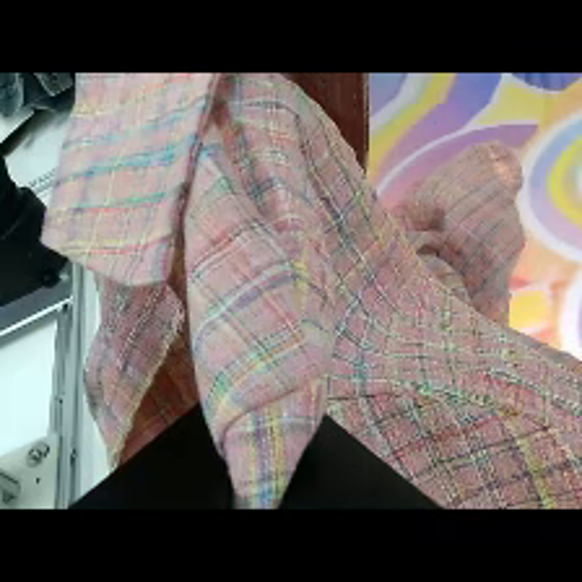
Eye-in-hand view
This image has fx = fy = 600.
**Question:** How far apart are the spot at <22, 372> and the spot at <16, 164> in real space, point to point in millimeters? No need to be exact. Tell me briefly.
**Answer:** My estimate is 494 mm.

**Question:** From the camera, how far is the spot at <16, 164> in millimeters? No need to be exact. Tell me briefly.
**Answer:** The depth is 967 mm.

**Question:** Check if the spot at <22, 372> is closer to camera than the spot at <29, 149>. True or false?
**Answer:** True.

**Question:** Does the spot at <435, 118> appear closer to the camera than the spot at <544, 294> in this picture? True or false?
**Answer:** False.

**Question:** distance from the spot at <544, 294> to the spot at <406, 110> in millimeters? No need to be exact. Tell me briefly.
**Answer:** Just about 275 mm.

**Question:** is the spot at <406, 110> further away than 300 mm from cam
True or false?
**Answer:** True.

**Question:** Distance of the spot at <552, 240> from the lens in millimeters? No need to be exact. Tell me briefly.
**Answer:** Roughly 422 mm from the viewpoint.

